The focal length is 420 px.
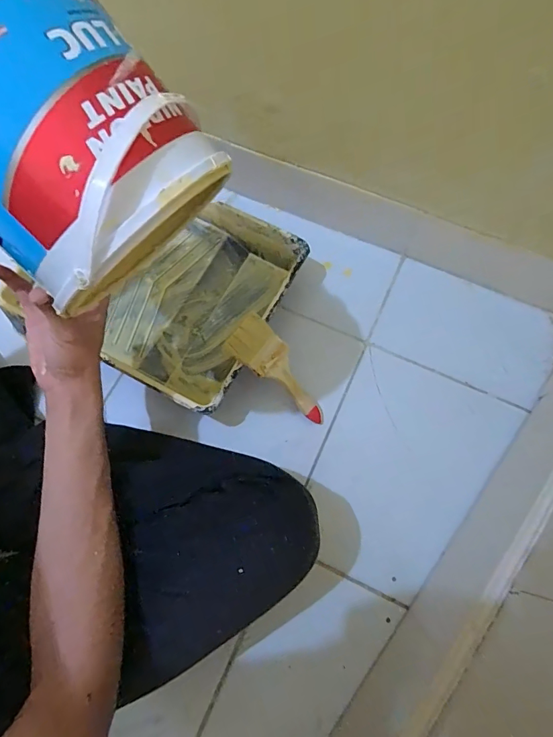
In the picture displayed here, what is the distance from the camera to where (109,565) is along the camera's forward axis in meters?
0.360

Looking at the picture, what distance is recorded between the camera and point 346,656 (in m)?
0.492

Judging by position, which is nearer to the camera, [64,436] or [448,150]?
[64,436]

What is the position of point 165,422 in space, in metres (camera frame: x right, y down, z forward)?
(-0.153, 0.074, 0.577)

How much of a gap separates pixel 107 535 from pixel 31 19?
1.205 feet

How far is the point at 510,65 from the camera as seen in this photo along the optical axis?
0.440m

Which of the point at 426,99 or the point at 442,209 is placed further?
the point at 442,209

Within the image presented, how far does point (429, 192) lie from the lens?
55.3 centimetres

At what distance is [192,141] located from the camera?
290 mm

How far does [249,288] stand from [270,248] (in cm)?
6.8

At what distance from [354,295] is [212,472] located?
358mm

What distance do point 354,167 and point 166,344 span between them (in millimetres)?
352

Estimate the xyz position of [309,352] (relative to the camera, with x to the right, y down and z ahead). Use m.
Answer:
(0.050, -0.024, 0.628)

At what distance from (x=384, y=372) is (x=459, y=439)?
13.4 centimetres

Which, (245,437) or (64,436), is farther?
(245,437)

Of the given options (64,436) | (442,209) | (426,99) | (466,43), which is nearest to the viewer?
(64,436)

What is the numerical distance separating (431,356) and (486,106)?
31.2 centimetres

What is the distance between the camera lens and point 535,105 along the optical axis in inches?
17.84

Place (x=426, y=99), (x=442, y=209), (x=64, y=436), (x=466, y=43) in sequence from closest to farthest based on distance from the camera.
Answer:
(x=64, y=436) < (x=466, y=43) < (x=426, y=99) < (x=442, y=209)

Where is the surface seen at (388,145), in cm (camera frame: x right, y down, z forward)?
(14.4, -28.6, 53.7)

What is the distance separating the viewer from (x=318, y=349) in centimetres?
62.7

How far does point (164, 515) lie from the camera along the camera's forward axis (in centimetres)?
40.5

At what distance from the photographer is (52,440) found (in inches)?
14.88
